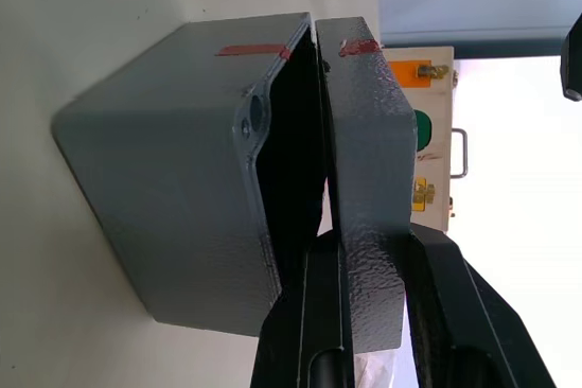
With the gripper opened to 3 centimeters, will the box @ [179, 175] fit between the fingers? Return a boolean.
False
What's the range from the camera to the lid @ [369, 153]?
Around 8.3 centimeters
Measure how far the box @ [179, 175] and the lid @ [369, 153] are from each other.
Around 3.8 centimeters
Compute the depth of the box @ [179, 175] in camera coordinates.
Around 8.2 centimeters
